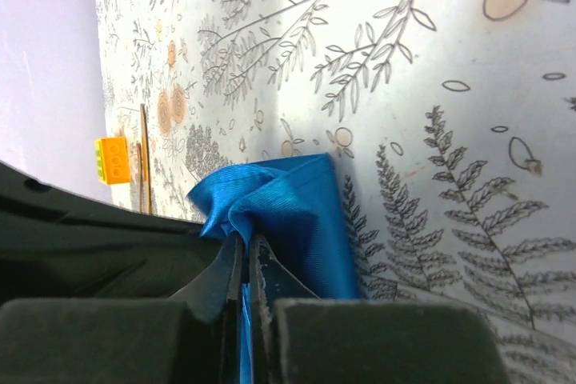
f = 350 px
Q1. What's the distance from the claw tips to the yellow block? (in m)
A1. About 0.381 m.

